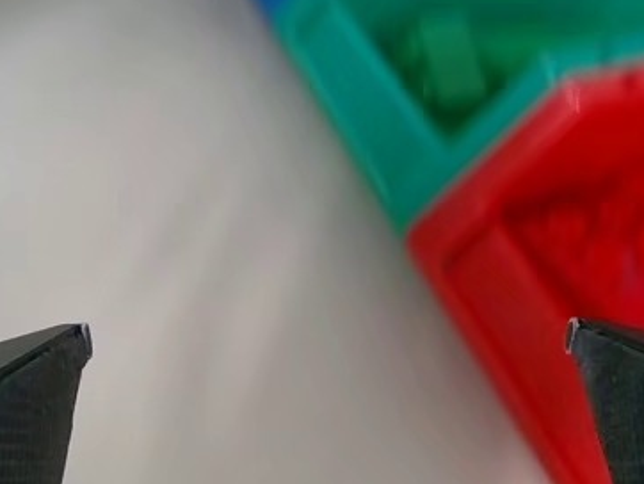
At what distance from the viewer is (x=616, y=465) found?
0.296 feet

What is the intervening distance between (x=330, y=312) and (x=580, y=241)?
0.268ft

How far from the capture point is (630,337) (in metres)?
0.09

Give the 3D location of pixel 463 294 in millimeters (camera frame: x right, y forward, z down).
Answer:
(42, 213, 16)

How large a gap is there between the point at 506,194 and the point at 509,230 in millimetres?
10

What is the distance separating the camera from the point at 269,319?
233mm

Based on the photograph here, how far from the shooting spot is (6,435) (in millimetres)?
71

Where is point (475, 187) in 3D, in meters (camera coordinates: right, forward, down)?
(0.045, 0.208, -0.016)

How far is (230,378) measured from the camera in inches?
8.57

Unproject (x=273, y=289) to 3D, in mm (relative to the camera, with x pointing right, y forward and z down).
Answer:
(-17, 241, 16)

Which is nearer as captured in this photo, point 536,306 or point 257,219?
point 536,306

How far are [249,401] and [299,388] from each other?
16 millimetres

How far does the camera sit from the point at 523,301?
0.20 m

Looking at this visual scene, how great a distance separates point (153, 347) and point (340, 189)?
95 millimetres

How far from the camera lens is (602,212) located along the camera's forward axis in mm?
212

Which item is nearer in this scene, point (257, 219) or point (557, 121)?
point (557, 121)

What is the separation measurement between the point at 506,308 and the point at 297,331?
6.8cm

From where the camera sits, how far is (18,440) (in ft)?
0.24

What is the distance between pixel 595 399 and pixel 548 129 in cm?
11.4

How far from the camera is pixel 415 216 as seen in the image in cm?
22.7
